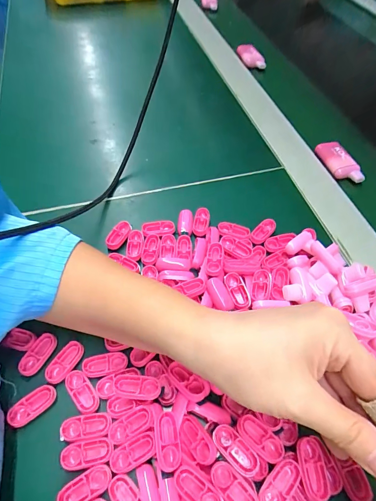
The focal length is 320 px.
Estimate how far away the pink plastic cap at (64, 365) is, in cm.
25.0
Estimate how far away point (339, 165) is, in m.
0.401
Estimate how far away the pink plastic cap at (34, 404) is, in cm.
23.3
